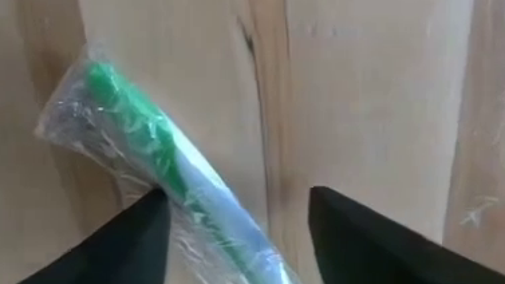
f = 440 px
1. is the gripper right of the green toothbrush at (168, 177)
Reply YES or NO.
YES
